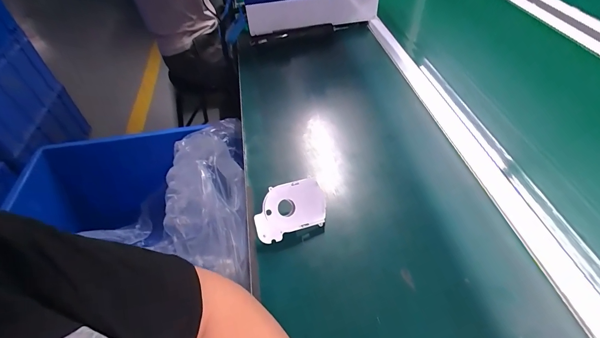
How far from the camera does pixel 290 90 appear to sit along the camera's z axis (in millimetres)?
839

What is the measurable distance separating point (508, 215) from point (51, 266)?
0.513 metres

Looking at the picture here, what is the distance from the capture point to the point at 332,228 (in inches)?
16.92

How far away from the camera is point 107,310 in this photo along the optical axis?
0.213 metres

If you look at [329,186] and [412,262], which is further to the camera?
[329,186]

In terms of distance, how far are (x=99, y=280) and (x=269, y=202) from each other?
0.737 ft

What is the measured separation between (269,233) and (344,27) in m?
0.598

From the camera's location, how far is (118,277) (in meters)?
0.235

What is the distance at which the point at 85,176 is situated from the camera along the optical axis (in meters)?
0.822

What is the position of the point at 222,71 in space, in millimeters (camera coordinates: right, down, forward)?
(-276, -351, 1117)

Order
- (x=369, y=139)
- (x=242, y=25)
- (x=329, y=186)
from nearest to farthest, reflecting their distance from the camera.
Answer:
(x=329, y=186), (x=369, y=139), (x=242, y=25)

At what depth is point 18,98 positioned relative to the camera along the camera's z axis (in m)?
1.125

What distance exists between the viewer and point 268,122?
859 mm

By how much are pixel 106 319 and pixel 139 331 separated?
31 millimetres

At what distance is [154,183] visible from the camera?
885mm

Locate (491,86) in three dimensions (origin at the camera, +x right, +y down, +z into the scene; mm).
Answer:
(584, -252, 949)

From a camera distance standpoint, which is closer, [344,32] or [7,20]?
[344,32]

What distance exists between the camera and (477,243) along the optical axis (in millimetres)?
424

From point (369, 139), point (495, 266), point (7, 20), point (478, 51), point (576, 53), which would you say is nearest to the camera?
point (495, 266)

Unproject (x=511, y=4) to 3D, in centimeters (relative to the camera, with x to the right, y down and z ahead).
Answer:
(59.3, -46.1, 87.3)

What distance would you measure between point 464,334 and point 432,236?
0.412ft

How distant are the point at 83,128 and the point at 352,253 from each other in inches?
55.43

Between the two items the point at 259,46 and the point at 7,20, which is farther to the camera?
the point at 7,20
